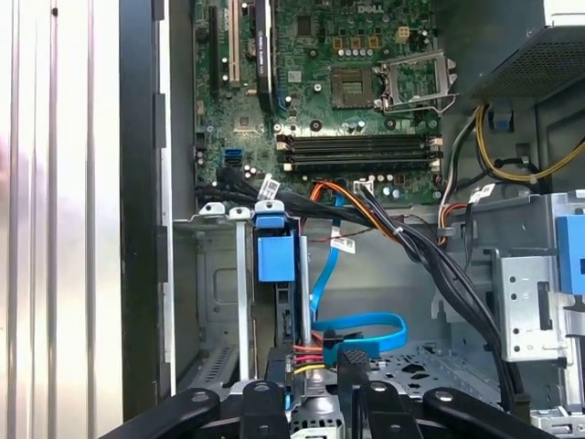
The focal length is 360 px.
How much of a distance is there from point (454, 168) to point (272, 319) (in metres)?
0.251

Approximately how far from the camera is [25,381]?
359 millimetres

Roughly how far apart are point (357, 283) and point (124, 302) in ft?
0.786

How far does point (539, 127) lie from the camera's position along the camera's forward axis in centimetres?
37.1

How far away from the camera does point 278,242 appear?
215mm

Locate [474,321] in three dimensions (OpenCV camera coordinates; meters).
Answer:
(0.125, 0.066, 0.245)

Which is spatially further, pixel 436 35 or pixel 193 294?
pixel 436 35

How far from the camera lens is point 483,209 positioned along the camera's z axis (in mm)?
279

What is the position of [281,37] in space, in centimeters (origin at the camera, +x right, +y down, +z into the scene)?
(-0.9, -19.1, 36.7)

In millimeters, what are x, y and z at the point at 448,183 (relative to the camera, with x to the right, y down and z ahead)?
(154, -41, 353)

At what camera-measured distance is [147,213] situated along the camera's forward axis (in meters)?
0.198

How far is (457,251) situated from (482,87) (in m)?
0.144

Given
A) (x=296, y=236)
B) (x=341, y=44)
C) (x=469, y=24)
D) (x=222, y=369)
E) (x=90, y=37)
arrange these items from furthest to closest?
1. (x=90, y=37)
2. (x=341, y=44)
3. (x=469, y=24)
4. (x=222, y=369)
5. (x=296, y=236)

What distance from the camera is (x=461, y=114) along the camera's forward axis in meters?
0.374

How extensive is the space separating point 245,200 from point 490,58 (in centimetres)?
22.6

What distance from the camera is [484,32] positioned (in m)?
0.291

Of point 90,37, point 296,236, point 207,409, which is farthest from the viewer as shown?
point 90,37

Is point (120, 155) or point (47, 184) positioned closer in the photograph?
point (120, 155)

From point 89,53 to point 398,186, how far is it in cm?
35.4

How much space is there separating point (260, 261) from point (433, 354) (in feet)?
0.778

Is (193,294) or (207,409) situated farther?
(193,294)

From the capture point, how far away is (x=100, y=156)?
37.5cm

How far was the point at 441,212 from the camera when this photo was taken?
0.346 m
